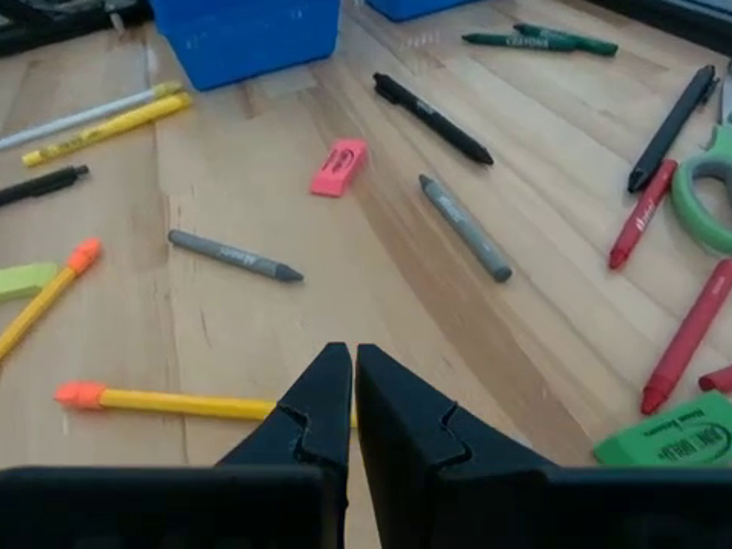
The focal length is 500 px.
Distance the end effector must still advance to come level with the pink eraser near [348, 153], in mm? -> 221
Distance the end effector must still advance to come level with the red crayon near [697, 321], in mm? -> 78
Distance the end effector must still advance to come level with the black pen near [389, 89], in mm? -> 289
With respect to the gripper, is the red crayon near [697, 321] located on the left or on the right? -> right
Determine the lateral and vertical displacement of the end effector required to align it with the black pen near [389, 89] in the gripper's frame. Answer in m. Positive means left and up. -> (-0.047, 0.059)
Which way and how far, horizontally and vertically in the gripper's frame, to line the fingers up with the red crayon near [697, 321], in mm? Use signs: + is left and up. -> (-141, -27)
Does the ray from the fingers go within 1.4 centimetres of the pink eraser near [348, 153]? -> No.
